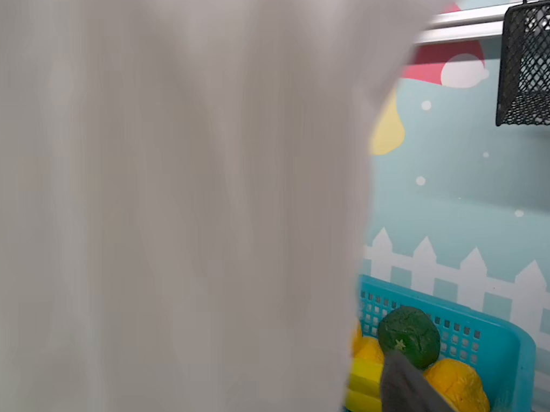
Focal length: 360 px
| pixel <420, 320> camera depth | 0.45 m |
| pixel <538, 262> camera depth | 0.47 m |
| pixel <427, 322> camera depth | 0.45 m |
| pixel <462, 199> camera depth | 0.49 m |
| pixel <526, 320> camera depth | 0.49 m |
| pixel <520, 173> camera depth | 0.45 m |
